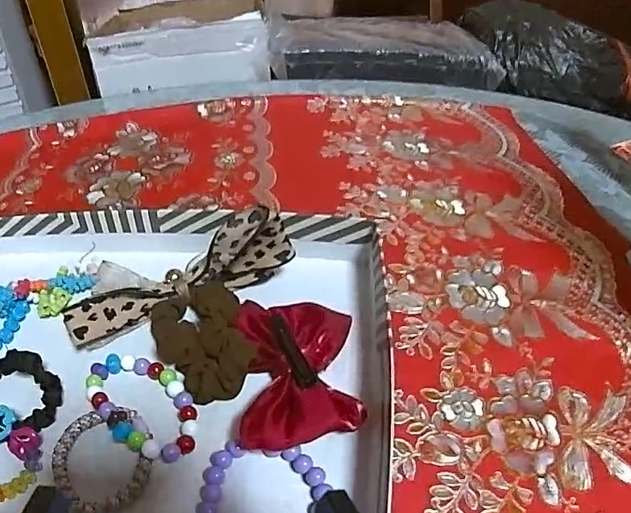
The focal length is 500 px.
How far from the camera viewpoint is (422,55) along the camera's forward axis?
65.7 centimetres

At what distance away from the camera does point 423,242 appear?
36.6 cm

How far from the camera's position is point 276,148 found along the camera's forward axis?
470mm

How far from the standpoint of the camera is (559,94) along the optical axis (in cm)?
73.5

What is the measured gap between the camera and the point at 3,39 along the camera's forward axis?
92.8cm

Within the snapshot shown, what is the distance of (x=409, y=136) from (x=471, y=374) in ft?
0.97

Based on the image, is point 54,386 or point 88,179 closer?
point 54,386

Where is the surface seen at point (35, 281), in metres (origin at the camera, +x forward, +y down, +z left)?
(0.298, 0.011, 0.189)

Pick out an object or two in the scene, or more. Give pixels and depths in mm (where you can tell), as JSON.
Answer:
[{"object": "purple bracelet", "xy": [258, 512]}, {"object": "red bow", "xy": [294, 375], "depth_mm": 239}]

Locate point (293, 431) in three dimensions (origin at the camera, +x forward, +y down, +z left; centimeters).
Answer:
(21.5, 7.9, 0.8)

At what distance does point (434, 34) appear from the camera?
2.381ft

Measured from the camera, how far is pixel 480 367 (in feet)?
0.92

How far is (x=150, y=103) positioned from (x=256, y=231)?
0.39 meters

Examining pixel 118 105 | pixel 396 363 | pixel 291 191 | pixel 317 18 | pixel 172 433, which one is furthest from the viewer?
pixel 317 18

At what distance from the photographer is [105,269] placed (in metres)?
0.32

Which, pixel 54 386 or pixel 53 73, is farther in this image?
pixel 53 73

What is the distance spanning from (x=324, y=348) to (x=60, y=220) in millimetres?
212

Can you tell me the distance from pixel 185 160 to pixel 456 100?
14.32 inches
